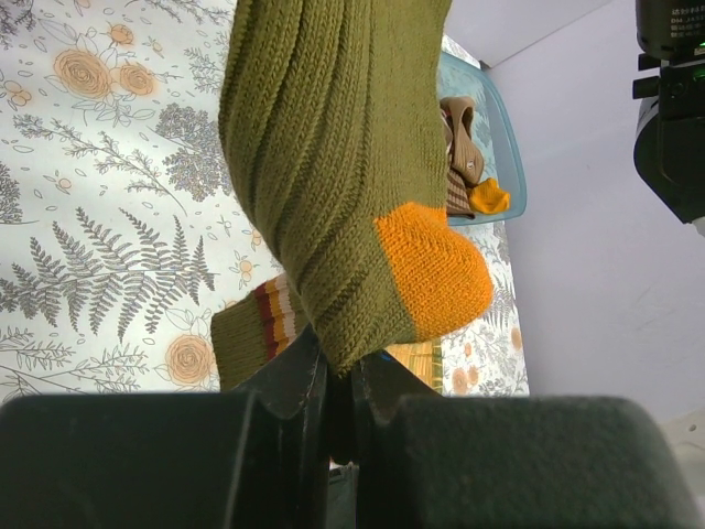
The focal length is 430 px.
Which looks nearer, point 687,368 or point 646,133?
point 646,133

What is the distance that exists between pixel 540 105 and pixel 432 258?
35.44 inches

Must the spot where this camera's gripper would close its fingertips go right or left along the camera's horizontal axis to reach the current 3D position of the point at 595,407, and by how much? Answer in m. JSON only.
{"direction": "right", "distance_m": 0.021}

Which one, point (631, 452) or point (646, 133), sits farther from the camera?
point (646, 133)

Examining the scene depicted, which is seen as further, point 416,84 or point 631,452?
point 416,84

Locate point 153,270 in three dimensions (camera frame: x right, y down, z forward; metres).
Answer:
(-0.151, 0.002, 0.341)

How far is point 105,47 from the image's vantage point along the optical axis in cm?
34.8

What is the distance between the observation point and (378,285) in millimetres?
100

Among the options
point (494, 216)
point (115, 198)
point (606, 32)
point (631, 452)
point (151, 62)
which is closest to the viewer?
point (631, 452)

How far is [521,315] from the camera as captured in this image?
0.831 meters

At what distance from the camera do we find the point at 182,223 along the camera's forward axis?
0.366m

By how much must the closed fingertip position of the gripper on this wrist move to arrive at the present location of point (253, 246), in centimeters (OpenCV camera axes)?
(-8.4, -3.9, 26.4)

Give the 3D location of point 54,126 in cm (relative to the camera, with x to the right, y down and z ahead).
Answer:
(-21.0, -10.3, 31.0)

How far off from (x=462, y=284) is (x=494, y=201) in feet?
1.879

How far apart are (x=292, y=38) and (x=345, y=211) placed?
0.039 m

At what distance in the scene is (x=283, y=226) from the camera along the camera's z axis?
0.103 meters

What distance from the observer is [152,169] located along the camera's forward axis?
1.170 ft

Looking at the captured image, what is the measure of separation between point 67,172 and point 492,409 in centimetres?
35.9

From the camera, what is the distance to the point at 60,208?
303mm

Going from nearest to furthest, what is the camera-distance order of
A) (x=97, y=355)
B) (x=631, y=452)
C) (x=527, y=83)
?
(x=631, y=452)
(x=97, y=355)
(x=527, y=83)

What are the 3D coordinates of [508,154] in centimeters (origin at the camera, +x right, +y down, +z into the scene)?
(28.0, -19.3, 73.2)

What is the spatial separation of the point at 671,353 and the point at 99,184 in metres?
0.797

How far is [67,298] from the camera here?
0.295m

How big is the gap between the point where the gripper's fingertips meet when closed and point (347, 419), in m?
0.054

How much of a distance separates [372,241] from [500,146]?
723 millimetres

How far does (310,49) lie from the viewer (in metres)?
0.095

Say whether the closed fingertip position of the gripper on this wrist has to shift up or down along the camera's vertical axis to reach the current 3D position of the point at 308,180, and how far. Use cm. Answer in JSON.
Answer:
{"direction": "up", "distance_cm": 3.8}
